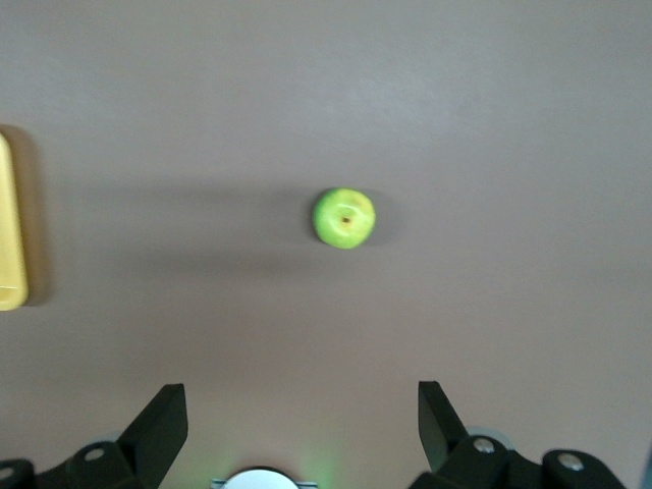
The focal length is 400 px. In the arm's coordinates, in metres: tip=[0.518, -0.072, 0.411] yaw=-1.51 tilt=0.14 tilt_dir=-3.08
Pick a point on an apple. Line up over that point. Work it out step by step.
Apple: at (345, 217)
Going straight down, the gripper lands at: (317, 220)
Offset right in the image ≈ 0.037 m
Offset up in the image ≈ 0.005 m
Image right, in the arm's axes = (cos(yaw), sin(yaw)) = (cos(-1.51), sin(-1.51)) = (0.061, -0.998)
Image up, in the arm's axes = (-sin(yaw), cos(yaw)) = (0.998, 0.061)
Move = offset right * image right + offset up * image up = 0.037 * (0.061, -0.998) + 0.005 * (0.998, 0.061) = (0.007, -0.037) m
Target = tip + move = (0.518, -0.072) + (0.007, -0.037) = (0.525, -0.109) m
Length of the move = sqrt(0.007^2 + (-0.037)^2) = 0.038 m
Lined up already (within 0.02 m)? 0.038 >= 0.02, so no
